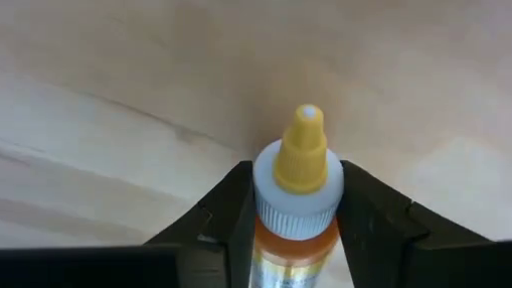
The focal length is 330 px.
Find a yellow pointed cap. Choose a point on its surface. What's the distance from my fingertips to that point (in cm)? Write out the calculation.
Where the fingertips would meet: at (301, 179), depth ≈ 10.9 cm
Yellow pointed cap: at (299, 166), depth ≈ 8.9 cm
Ahead = object depth − fingertip depth = 8.9 − 10.9 = -2.0 cm
Right of the fingertips ≈ -0.3 cm
Down from the fingertips ≈ -0.7 cm
Distance = √(ahead² + right² + down²) = √((-2.0)² + (-0.3)² + (-0.7)²) = 2.1 cm
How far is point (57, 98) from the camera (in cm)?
10.6
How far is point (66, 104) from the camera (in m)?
0.108
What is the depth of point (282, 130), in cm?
11.4
